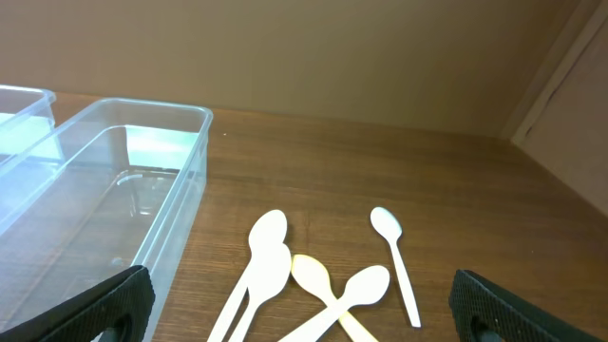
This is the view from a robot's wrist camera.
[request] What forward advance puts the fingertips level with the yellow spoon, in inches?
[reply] 6.5 in
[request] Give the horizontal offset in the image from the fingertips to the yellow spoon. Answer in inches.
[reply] right 0.3 in
